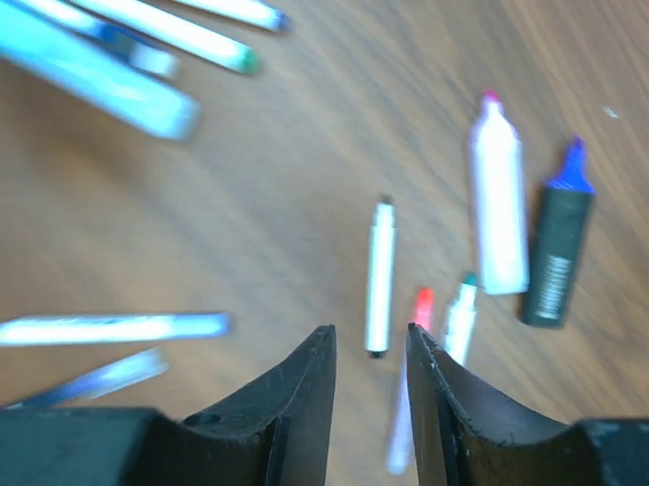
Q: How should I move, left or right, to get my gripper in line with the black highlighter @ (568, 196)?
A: Right
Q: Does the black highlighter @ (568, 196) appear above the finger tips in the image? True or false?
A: True
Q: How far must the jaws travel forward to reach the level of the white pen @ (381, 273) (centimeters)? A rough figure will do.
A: 8 centimeters
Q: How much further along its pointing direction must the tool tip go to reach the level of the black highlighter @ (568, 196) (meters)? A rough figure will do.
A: 0.09 meters
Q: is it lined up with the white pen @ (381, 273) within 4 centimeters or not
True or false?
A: False
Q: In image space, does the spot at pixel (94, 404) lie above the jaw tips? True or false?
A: False
